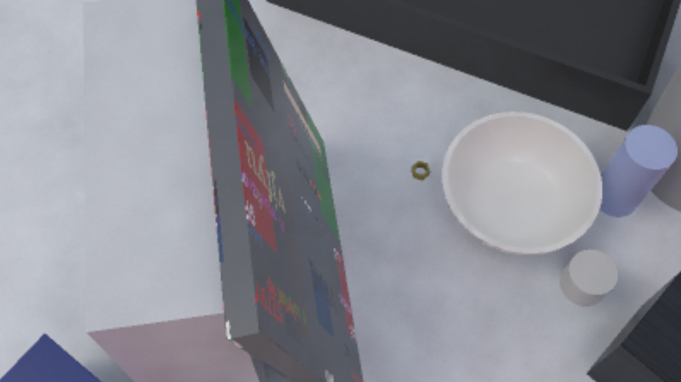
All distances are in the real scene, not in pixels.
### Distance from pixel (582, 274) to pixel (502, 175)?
Approx. 7.6 cm.

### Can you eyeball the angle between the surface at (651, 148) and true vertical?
Approx. 90°.

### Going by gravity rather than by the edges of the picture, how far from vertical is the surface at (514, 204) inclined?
Approx. 90°.

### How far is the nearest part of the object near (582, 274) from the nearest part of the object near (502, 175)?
Approx. 0.7 cm.

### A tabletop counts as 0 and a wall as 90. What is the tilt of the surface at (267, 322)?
Approx. 76°.

